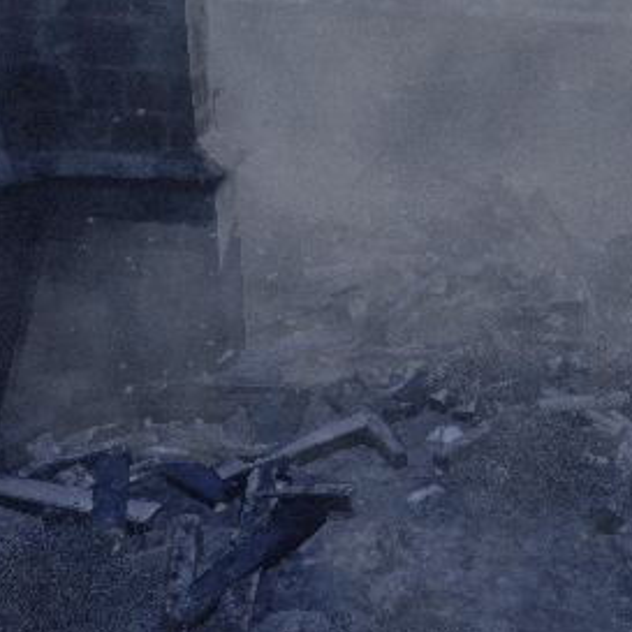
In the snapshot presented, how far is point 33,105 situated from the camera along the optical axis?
586cm

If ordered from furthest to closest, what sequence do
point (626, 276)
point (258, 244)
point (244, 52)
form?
point (244, 52)
point (258, 244)
point (626, 276)

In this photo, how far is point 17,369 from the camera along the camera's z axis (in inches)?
251

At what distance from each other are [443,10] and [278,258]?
23.3 ft

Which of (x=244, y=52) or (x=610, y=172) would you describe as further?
(x=244, y=52)

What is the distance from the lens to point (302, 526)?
212 inches

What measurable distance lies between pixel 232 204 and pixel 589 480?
3.63m

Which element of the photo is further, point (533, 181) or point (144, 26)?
point (533, 181)

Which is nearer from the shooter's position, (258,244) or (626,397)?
(626,397)

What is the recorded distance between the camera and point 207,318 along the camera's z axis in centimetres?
632

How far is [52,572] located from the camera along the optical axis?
5.14m

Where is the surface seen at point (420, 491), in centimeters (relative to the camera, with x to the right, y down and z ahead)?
(84, 132, 581)

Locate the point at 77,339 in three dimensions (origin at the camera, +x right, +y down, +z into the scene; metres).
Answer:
(-1.93, 0.14, 6.63)

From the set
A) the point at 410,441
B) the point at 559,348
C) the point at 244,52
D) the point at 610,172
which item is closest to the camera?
the point at 410,441

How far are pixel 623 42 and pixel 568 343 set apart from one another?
7.63m

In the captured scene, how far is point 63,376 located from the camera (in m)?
6.83

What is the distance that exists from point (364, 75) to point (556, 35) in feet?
14.3

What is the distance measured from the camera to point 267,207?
36.2 ft

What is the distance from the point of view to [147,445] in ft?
20.9

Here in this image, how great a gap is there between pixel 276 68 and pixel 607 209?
909cm

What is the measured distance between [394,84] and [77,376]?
10518mm

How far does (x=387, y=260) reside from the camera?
8786 mm

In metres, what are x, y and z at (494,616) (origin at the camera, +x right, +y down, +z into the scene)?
(1.15, 1.87, 4.77)
